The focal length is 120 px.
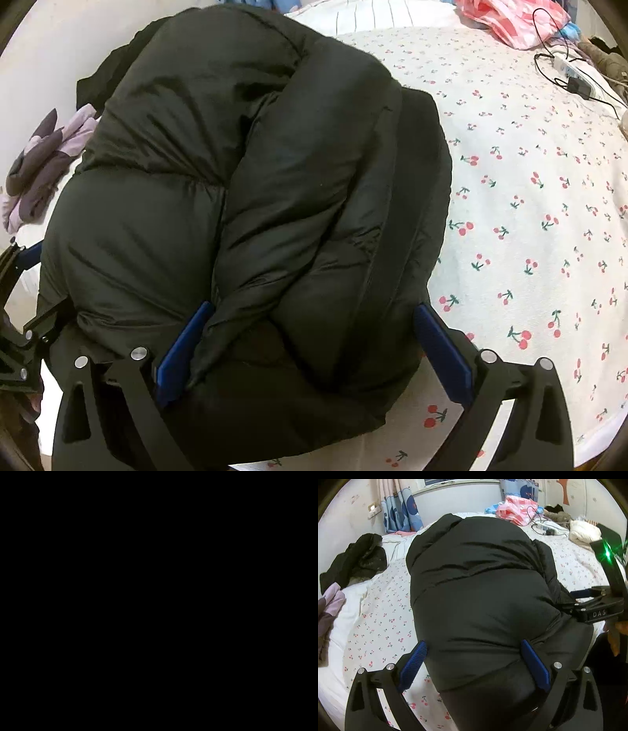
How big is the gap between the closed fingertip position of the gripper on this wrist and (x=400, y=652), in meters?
0.18

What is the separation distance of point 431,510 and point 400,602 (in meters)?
0.99

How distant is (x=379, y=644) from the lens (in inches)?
8.79

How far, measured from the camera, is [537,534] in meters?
0.52

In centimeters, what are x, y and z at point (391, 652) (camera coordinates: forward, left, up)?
(21.0, 18.4, -9.9)

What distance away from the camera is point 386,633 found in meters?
0.24

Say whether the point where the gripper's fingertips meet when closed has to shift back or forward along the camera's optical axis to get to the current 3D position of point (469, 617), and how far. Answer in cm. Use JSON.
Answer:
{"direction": "back", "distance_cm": 2.4}

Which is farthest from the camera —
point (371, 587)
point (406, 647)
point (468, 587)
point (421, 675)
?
point (371, 587)

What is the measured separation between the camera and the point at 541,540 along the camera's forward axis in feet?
1.52

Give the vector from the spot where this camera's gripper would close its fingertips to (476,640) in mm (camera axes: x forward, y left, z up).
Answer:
(-28, -3, 7)

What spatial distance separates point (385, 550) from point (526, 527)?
0.94 metres

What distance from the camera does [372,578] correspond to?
48.2cm

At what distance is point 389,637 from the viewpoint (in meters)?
0.24

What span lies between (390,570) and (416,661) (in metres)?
0.61

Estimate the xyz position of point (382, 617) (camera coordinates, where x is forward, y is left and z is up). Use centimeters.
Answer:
(28.3, 27.1, -2.7)

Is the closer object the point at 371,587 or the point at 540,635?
the point at 540,635

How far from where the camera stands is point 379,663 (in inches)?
7.40

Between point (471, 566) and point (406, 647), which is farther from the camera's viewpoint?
point (406, 647)

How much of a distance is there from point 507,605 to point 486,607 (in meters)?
0.02

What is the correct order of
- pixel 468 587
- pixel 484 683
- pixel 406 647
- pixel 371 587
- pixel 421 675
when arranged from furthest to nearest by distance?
1. pixel 371 587
2. pixel 406 647
3. pixel 421 675
4. pixel 468 587
5. pixel 484 683

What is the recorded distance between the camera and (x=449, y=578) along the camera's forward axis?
126 mm

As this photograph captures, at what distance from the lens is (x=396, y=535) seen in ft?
2.16

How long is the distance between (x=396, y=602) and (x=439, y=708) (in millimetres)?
316

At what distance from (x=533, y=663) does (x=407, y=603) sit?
33.4 cm

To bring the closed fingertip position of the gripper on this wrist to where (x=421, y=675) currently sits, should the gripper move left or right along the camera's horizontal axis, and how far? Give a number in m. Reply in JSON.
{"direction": "left", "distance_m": 0.093}

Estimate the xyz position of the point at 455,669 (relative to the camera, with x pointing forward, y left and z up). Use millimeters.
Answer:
(93, 15, -53)
